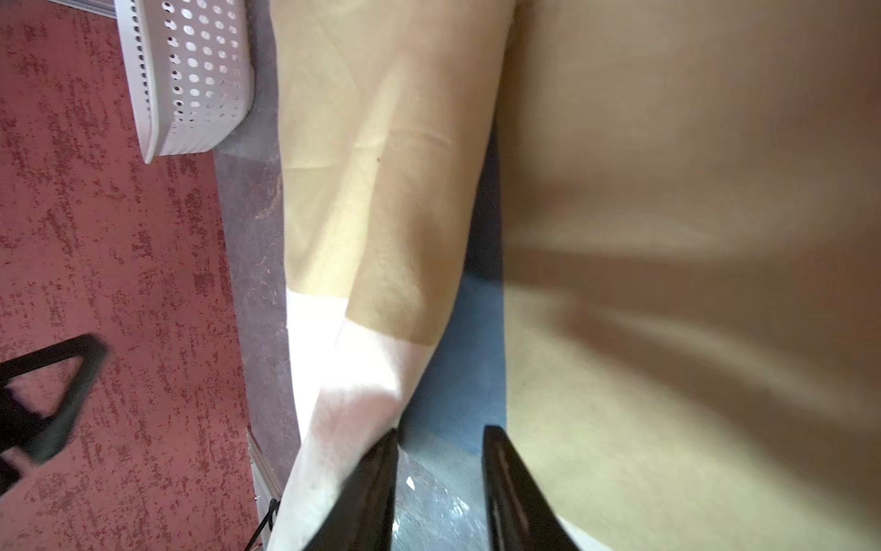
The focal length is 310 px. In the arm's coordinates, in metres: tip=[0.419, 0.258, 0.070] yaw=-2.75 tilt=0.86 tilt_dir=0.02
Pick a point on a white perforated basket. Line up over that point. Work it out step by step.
White perforated basket: at (185, 39)
Going straight down, the gripper lands at: (534, 380)
Offset right in the image ≈ -0.316 m
Offset up in the image ≈ 0.209 m
Image right, in the arm's axes = (cos(yaw), sin(yaw)) = (cos(-2.75), sin(-2.75)) = (-0.924, -0.382)
Image up, in the arm's axes = (-sin(yaw), cos(yaw)) = (0.382, -0.924)
Move = offset right × image right + offset up × image up = -0.316 × (-0.924, -0.382) + 0.209 × (0.382, -0.924) = (0.372, -0.072) m
Target = tip + move = (0.419, 0.258) + (0.372, -0.072) = (0.791, 0.186) m
Length of the move = √(0.372² + (-0.072)²) = 0.379 m
Lined up to begin with (within 0.02 m)? 0.379 ≥ 0.02, so no
